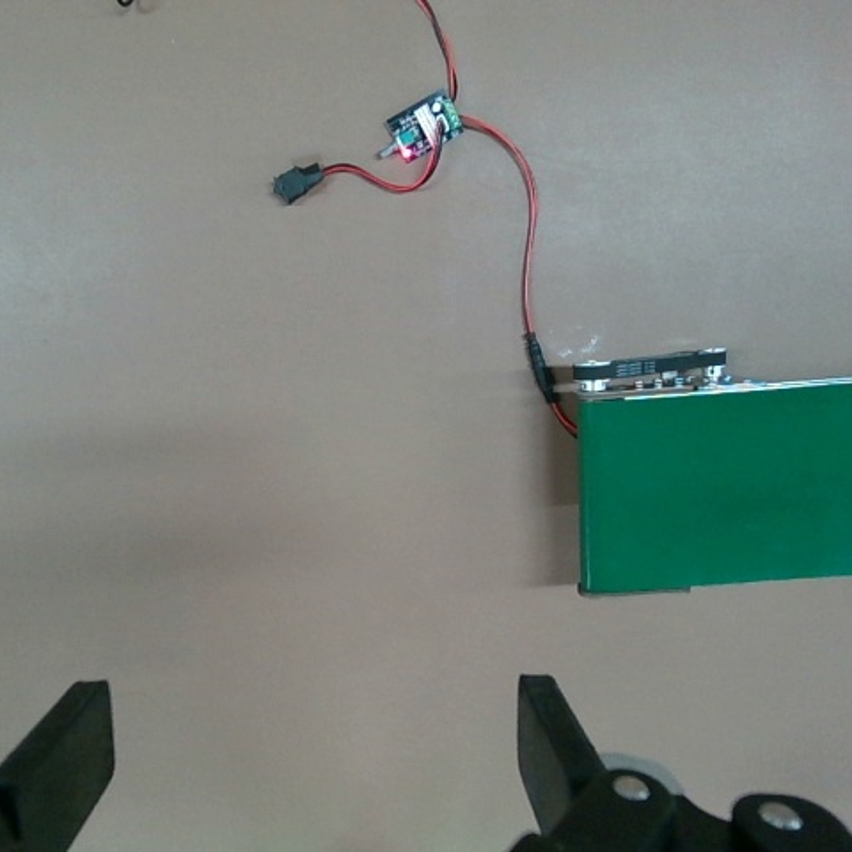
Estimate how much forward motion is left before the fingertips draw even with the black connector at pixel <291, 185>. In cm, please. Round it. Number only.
38
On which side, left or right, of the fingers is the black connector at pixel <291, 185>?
left
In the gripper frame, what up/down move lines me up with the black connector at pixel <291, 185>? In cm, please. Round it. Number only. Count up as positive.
22
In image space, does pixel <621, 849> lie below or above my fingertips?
below
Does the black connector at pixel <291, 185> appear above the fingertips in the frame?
yes
